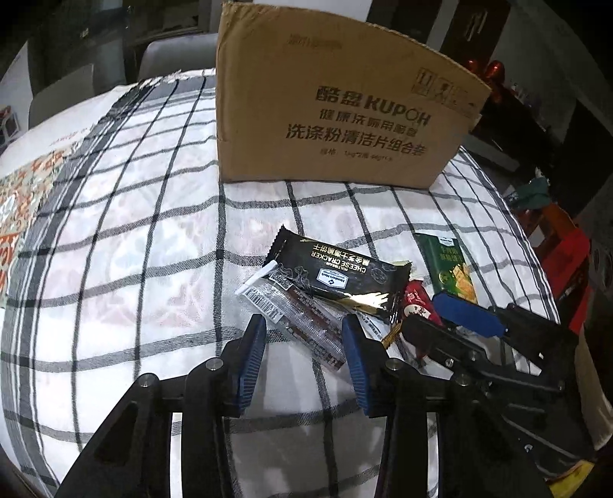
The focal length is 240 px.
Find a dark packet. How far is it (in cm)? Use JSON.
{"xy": [356, 280], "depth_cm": 14.3}
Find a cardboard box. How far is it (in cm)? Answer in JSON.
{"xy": [322, 95], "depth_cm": 13.3}
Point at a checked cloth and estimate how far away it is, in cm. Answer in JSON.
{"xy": [135, 256], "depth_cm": 14.1}
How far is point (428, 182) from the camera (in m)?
0.232
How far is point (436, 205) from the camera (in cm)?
23.6
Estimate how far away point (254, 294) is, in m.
0.133
